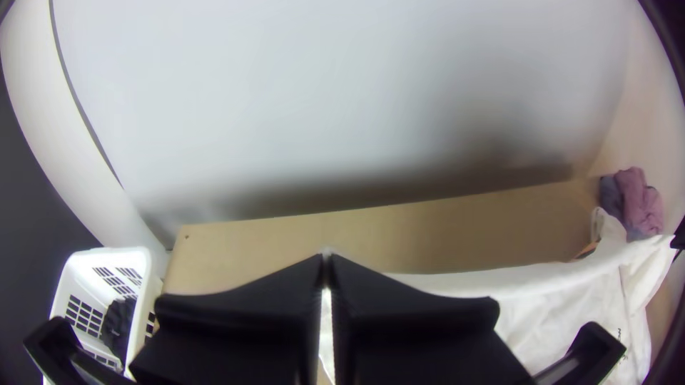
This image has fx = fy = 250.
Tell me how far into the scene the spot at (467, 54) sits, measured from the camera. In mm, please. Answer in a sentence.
The camera is 371 millimeters from the spot at (467, 54).
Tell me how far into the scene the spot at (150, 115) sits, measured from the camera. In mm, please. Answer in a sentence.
The camera is 449 millimeters from the spot at (150, 115).
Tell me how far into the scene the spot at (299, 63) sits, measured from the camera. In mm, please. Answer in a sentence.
The camera is 402 millimeters from the spot at (299, 63).
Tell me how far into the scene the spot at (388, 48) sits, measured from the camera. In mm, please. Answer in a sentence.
The camera is 380 millimeters from the spot at (388, 48).
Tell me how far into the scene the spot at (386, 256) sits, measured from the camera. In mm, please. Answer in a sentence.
The camera is 315 millimeters from the spot at (386, 256).
